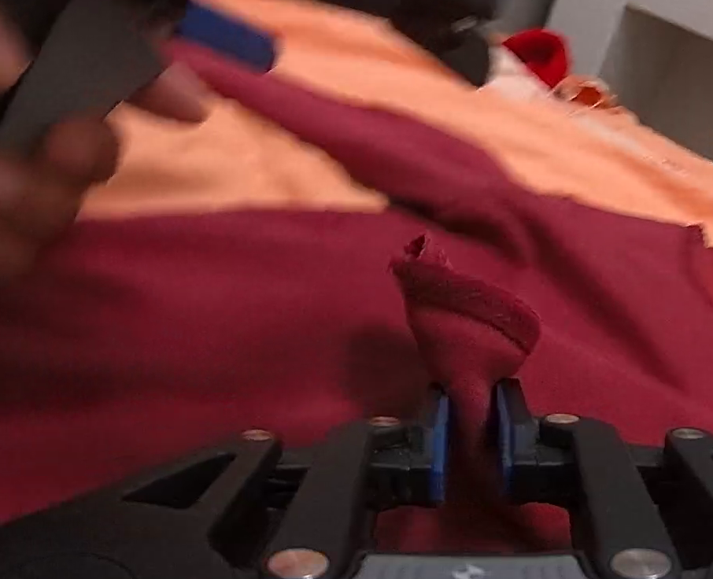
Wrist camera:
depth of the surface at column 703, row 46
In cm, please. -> 187.2
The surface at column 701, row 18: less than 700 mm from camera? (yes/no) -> no
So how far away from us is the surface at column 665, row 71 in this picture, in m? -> 2.004
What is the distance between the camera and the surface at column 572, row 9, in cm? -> 181.8
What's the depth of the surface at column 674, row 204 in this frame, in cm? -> 49.1
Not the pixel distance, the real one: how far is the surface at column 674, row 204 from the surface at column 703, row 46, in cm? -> 195.3
